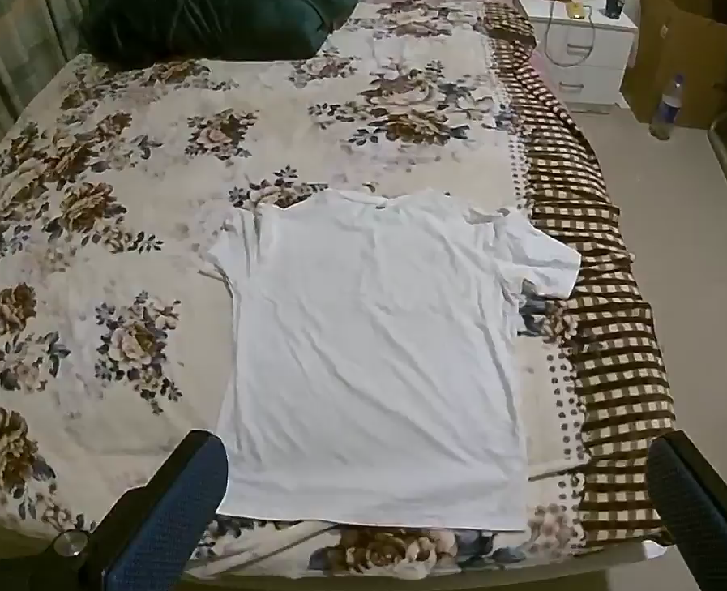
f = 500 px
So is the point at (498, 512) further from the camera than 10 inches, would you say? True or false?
true

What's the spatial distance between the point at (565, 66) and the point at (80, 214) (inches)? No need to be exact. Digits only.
66

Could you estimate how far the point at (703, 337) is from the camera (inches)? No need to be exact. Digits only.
48

